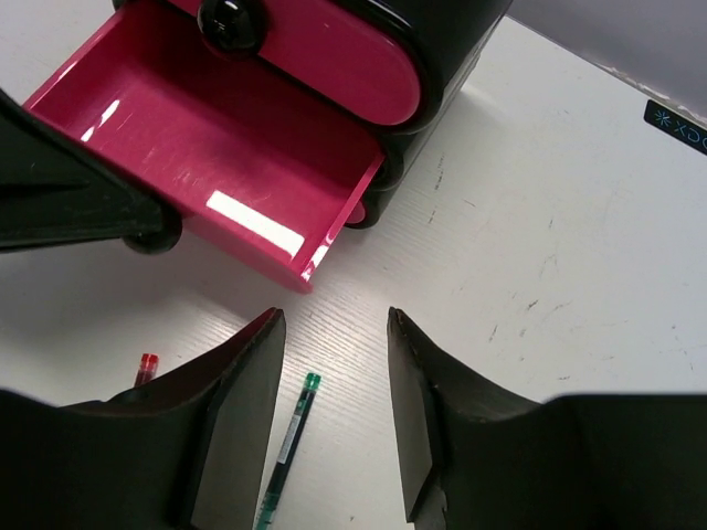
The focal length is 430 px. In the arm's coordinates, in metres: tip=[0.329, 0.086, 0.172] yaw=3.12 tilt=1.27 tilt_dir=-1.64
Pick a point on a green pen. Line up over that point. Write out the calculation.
Green pen: pixel (276, 485)
Spot straight below the gripper: (302, 379)
Error right in the picture ≈ -0.012 m
Error up in the picture ≈ -0.065 m
Picture right, in the arm's axes = (cos(yaw), sin(yaw)) = (cos(3.12), sin(3.12)) = (-1.000, 0.022)
Picture up, in the arm's axes = (-sin(yaw), cos(yaw)) = (-0.022, -1.000)
Move = error right · picture right + error up · picture up = -0.012 · (-1.000, 0.022) + (-0.065) · (-0.022, -1.000) = (0.013, 0.065) m
Target = tip + move = (0.329, 0.086) + (0.013, 0.065) = (0.342, 0.151) m
Length of the move = √(0.013² + 0.065²) = 0.066 m
Lined up before the move (within 0.02 m)? 0.066 ≥ 0.02, so no
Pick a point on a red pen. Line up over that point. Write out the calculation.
Red pen: pixel (150, 361)
Spot straight below the gripper: (302, 379)
Error right in the picture ≈ -0.097 m
Error up in the picture ≈ 0.007 m
Picture right, in the arm's axes = (cos(yaw), sin(yaw)) = (cos(3.12), sin(3.12)) = (-1.000, 0.022)
Picture up, in the arm's axes = (-sin(yaw), cos(yaw)) = (-0.022, -1.000)
Move = error right · picture right + error up · picture up = -0.097 · (-1.000, 0.022) + 0.007 · (-0.022, -1.000) = (0.097, -0.009) m
Target = tip + move = (0.329, 0.086) + (0.097, -0.009) = (0.426, 0.077) m
Length of the move = √(0.097² + (-0.009)²) = 0.097 m
Lined up before the move (within 0.02 m)? 0.097 ≥ 0.02, so no
